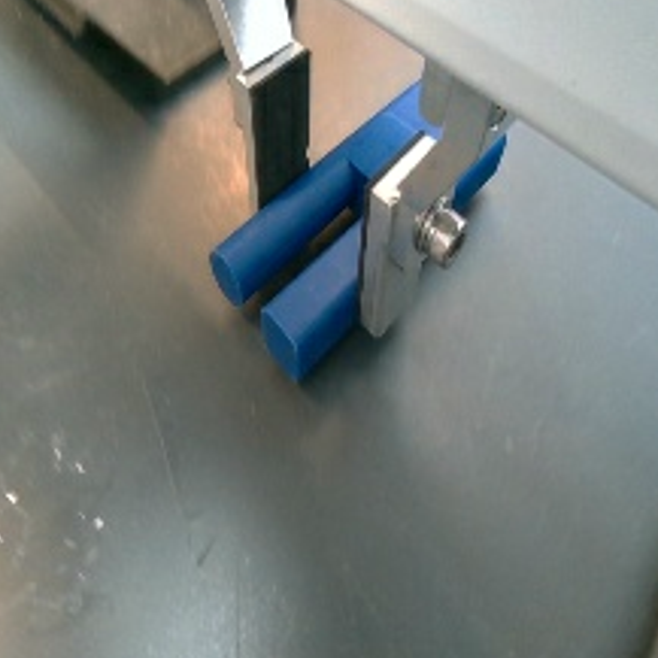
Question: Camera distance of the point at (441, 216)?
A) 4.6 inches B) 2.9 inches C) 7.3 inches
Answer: A

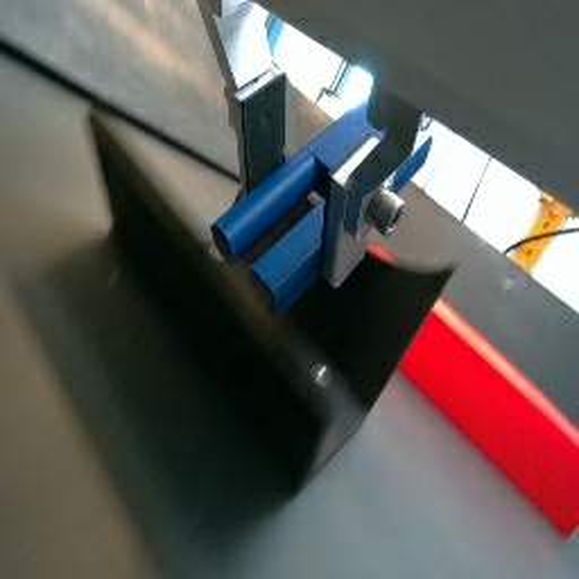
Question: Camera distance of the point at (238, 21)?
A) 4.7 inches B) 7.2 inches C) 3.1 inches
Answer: A

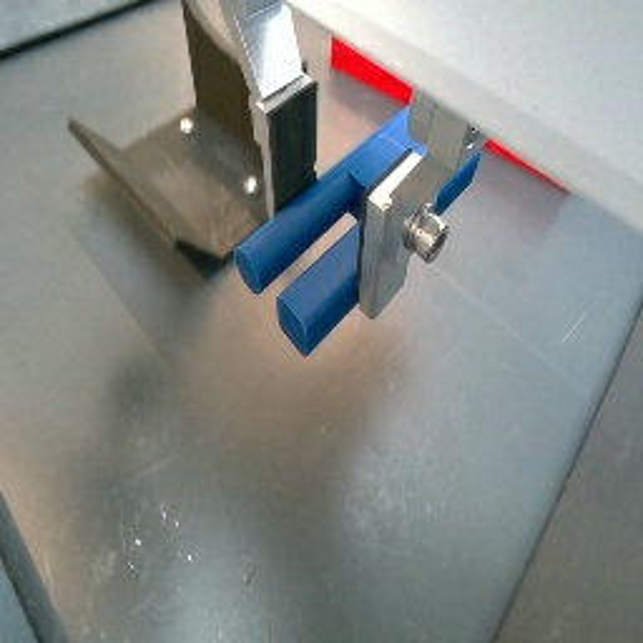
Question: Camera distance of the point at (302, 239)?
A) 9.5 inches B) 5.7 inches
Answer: B

